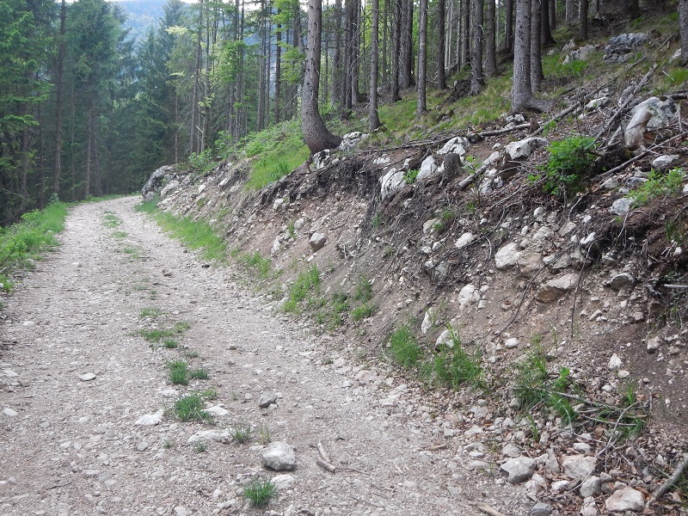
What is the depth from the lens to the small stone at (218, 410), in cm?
452.0
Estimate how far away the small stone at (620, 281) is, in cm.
475.0
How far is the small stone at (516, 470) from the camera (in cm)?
387.4
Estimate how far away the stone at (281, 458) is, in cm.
375.0
